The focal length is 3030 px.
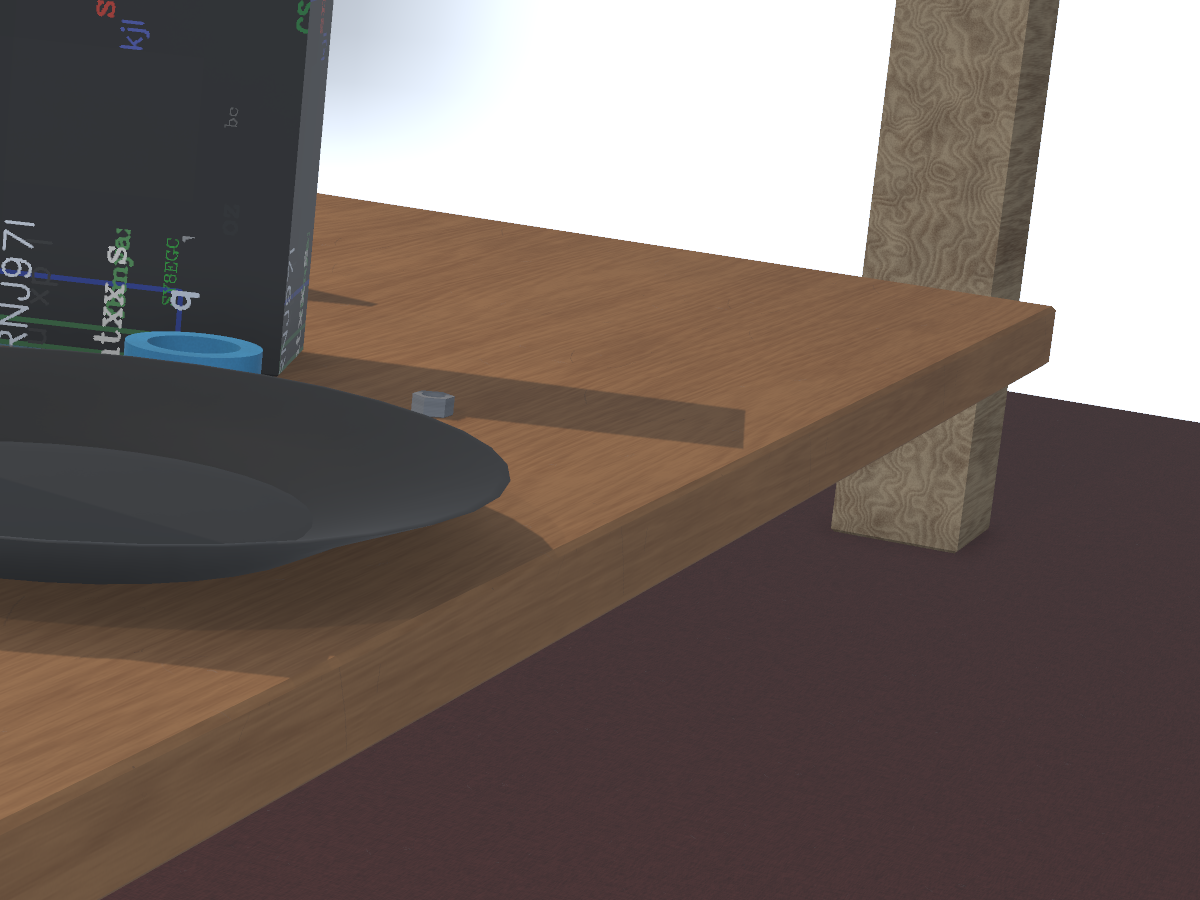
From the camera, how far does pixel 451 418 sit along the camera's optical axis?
105.6cm

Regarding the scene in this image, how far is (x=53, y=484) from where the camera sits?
34.48 inches

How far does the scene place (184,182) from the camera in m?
1.085

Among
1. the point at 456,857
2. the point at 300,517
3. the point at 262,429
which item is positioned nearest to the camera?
the point at 300,517

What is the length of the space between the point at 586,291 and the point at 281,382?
432mm

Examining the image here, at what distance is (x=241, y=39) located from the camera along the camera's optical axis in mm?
1074

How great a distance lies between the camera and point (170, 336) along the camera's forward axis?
1.050 metres

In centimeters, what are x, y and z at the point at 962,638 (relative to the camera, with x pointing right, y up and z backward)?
(43.2, -22.5, -361.6)

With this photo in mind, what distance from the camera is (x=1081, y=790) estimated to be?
3.058m

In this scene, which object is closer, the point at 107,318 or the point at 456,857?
the point at 107,318

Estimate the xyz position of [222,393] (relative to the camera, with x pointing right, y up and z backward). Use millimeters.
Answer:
(-120, 18, -961)

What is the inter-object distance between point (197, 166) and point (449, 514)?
32.1cm

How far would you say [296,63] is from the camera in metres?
1.075

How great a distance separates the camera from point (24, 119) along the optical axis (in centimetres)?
108.4

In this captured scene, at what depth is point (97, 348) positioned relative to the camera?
43.27 inches

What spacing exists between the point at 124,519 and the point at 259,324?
0.850ft

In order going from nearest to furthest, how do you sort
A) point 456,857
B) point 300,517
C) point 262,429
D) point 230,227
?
1. point 300,517
2. point 262,429
3. point 230,227
4. point 456,857

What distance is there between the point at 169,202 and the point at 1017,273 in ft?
10.248

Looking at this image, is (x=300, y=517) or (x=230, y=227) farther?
(x=230, y=227)

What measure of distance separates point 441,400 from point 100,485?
19.7 centimetres

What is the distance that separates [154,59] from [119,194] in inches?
1.98

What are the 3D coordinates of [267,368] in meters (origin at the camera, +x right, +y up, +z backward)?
(-0.120, 0.029, -1.097)

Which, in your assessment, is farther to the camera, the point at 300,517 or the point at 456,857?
the point at 456,857
